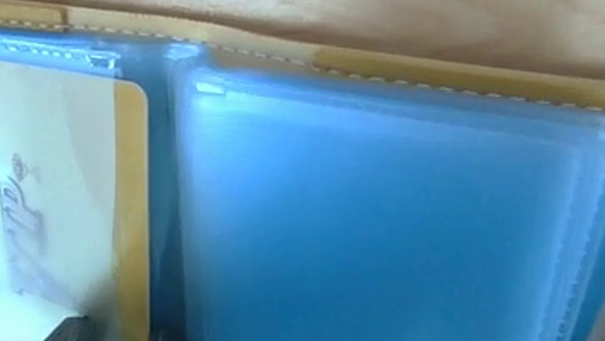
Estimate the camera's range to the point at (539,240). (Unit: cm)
10.5
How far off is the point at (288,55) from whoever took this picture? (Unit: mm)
117
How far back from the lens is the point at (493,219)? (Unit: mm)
105
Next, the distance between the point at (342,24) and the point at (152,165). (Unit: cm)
3.8
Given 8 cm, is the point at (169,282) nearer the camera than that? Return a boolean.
false
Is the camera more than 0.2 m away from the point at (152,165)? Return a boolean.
false
